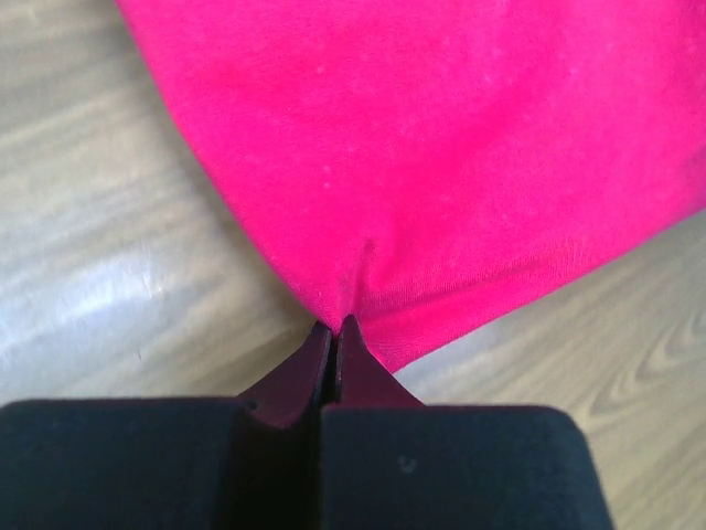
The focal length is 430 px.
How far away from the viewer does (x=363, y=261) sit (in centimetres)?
14.5

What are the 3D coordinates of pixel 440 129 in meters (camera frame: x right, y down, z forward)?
(0.031, -0.051, 0.157)

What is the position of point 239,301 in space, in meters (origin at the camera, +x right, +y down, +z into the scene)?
(-0.039, 0.011, 0.144)

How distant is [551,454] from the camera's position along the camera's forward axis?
31 millimetres

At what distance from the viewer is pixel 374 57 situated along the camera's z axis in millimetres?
149

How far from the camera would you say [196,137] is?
0.13m

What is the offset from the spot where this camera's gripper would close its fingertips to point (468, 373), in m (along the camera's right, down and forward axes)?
(0.051, 0.022, 0.022)

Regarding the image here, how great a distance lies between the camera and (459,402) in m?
0.17

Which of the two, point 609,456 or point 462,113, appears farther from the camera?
point 609,456

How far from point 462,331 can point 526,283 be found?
33 millimetres

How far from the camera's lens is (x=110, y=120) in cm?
13.1

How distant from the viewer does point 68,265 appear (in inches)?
5.07

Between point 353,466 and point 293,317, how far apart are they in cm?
12.1

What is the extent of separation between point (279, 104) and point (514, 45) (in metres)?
0.09

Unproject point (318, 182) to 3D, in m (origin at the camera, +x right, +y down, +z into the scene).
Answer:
(-0.013, -0.029, 0.144)

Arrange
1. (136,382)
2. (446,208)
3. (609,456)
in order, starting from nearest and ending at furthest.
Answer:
(136,382) < (446,208) < (609,456)

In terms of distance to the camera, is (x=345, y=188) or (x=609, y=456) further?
(x=609, y=456)

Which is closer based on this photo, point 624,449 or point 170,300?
point 170,300

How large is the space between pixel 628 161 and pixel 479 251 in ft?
0.27

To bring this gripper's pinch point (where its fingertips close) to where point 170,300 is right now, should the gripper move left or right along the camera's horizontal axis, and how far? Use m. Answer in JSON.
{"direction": "left", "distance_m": 0.053}

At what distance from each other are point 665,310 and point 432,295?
130mm

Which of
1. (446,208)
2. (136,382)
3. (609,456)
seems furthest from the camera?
(609,456)

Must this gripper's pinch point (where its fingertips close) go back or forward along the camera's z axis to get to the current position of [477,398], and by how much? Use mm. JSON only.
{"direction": "forward", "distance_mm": 24}

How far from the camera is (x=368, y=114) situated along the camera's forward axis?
5.88 inches

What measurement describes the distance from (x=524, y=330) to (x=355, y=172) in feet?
0.32

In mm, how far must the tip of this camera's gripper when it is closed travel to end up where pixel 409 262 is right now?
33

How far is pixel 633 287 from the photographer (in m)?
0.20
